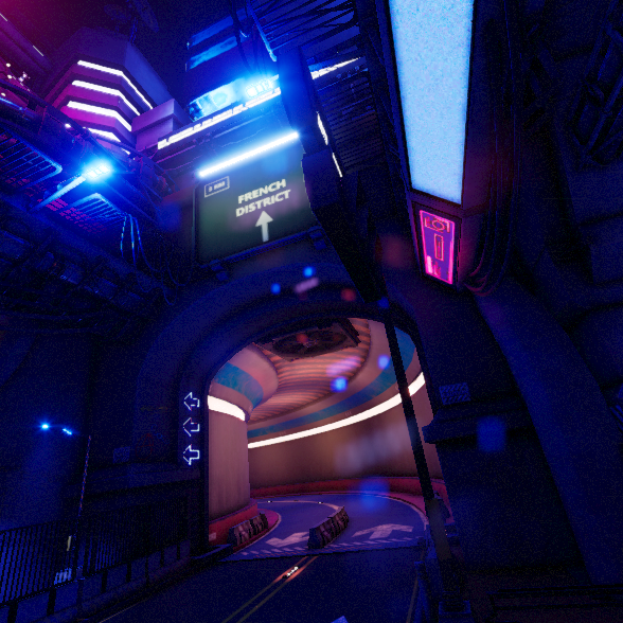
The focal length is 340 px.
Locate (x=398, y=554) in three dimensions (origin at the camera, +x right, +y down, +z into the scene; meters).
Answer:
(3.30, 9.15, 12.39)

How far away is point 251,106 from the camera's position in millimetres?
21958

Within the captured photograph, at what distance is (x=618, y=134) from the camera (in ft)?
25.9

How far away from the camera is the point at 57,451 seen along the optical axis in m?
15.1

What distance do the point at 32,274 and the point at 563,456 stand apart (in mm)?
17692

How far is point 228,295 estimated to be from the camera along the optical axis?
1744 centimetres

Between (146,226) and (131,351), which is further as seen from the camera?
(146,226)

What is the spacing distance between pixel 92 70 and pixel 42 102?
18.8 metres

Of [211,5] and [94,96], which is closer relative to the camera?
[94,96]

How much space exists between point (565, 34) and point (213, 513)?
996 inches

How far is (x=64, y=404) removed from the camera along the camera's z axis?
15.9 metres

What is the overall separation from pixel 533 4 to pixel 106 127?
94.3 feet

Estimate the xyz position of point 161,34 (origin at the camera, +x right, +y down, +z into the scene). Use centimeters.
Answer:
(-2002, -3714, 4726)

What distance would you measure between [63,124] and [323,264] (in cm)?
1244

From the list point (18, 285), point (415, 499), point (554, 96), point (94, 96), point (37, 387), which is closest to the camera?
point (554, 96)

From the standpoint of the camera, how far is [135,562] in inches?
490

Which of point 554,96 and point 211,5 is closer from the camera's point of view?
point 554,96

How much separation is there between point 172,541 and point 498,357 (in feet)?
49.9

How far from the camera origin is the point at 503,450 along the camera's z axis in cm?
988

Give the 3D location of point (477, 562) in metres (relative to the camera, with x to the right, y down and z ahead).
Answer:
(4.66, 7.04, 9.17)

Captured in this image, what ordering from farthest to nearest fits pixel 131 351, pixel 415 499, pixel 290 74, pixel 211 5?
1. pixel 211 5
2. pixel 415 499
3. pixel 131 351
4. pixel 290 74

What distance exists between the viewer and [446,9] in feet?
15.4

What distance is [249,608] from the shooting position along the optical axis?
954 centimetres
